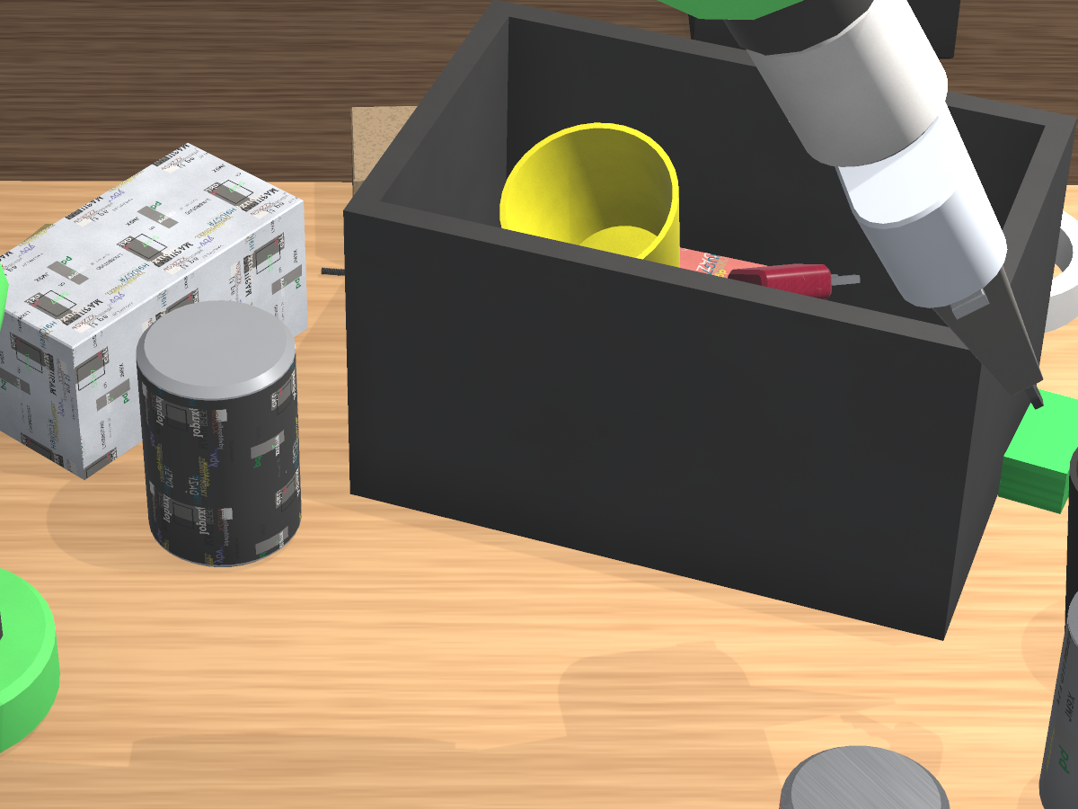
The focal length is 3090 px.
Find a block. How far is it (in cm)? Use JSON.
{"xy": [1042, 454], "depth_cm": 151.5}
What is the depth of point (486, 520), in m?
1.50
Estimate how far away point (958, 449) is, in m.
1.38
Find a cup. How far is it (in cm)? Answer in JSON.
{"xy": [597, 192], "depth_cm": 151.9}
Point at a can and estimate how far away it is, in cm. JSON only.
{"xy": [220, 432], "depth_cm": 142.1}
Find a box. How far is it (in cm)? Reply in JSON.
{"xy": [128, 286], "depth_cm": 151.3}
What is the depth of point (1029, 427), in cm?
153.2
